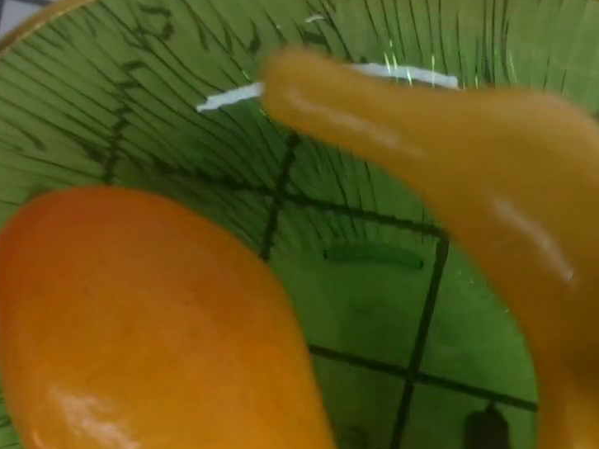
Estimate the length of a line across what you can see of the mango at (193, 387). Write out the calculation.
Real size ≈ 6.6 cm
Opposite edges: (23, 445), (307, 349)
Size in the image = √((307 − 23)² + (445 − 349)²) = 300 px
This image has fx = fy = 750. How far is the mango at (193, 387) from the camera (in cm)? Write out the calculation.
Depth = focal length × real size ÷ size in the image = 750 × 6.6 ÷ 300 = 16.5 cm
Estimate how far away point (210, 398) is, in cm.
16.1
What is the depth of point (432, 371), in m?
0.210
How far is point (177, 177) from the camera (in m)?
0.216
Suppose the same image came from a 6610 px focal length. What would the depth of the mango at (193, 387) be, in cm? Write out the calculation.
Depth = focal length × real size ÷ size in the image = 6610 × 6.6 ÷ 300 = 145.4 cm
